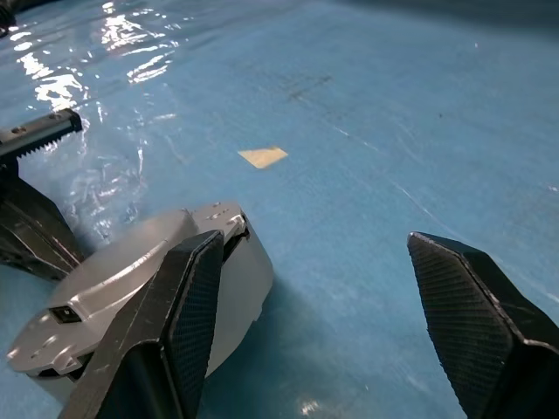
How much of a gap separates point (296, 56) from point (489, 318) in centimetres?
34.1

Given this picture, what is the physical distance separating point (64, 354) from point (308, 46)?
0.361 m

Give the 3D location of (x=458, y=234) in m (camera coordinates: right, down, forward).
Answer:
(0.093, 0.012, 0.178)

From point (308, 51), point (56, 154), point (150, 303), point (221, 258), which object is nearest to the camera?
point (150, 303)

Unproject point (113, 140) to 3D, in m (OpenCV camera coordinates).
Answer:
(-0.138, -0.060, 0.290)

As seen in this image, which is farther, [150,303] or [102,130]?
[102,130]

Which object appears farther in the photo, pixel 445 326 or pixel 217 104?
pixel 217 104

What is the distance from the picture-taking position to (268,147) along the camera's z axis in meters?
0.252

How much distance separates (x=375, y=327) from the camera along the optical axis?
0.495ft

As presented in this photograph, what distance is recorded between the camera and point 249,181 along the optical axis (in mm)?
230

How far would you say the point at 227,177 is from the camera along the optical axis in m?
0.236

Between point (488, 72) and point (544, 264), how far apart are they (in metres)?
0.193

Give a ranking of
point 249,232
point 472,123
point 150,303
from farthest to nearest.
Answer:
point 472,123 → point 249,232 → point 150,303

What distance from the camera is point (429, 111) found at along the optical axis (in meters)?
0.257

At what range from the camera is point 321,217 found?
0.652 ft

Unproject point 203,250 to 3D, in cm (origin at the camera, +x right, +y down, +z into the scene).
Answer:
(-1.8, 1.0, 8.4)

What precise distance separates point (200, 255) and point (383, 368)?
0.100 m

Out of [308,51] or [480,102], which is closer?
[480,102]

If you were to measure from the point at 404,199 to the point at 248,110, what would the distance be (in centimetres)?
15.7

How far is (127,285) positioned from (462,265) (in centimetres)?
9.4

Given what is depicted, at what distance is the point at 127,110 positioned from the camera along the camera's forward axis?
0.324 m

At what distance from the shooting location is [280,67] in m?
0.342

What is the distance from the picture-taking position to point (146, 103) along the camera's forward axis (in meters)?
0.329
